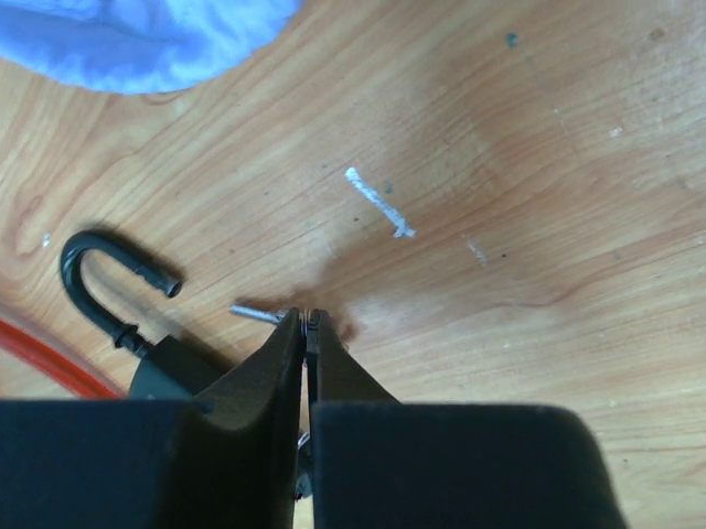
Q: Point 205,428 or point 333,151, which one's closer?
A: Point 205,428
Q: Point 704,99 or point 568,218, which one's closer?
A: Point 704,99
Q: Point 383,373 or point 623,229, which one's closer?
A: Point 623,229
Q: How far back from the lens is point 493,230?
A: About 125 mm
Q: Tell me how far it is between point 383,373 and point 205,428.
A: About 129 mm
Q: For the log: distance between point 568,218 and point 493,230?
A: About 18 mm
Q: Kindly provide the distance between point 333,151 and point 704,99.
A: About 82 mm
